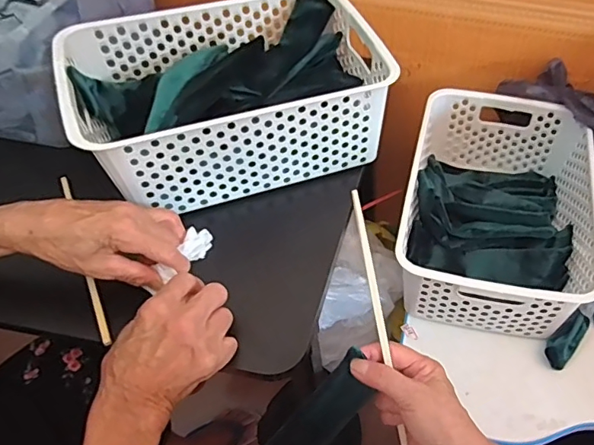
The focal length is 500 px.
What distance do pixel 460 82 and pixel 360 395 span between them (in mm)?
504

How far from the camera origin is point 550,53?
0.662 metres

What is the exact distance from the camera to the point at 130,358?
0.405 metres

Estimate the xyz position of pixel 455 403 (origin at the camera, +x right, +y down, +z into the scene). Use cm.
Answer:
(12.7, 14.5, 36.8)

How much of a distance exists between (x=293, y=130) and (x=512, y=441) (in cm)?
38.9

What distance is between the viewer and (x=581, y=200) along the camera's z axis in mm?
554

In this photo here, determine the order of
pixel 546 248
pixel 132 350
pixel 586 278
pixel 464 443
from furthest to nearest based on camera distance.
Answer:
pixel 546 248, pixel 586 278, pixel 132 350, pixel 464 443

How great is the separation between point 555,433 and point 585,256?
19.3cm

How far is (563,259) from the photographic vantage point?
51.7 cm

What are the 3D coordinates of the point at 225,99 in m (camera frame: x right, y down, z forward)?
(-0.066, -0.120, 0.549)

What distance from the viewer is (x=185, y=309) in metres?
0.420

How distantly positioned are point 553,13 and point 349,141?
334 millimetres

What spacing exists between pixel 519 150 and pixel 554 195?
80mm

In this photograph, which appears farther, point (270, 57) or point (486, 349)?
point (270, 57)

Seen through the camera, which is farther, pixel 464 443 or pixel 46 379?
pixel 46 379

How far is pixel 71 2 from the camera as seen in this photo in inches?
24.59

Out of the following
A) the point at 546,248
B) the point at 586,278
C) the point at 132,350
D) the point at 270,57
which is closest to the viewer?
the point at 132,350

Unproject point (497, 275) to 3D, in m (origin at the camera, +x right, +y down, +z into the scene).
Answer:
(0.226, 0.060, 0.527)

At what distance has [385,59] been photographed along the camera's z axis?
53.2 cm

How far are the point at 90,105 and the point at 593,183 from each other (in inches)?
21.38

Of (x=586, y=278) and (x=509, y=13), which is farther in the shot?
(x=509, y=13)

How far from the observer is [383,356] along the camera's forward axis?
399mm

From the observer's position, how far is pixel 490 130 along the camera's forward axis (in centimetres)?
67.9
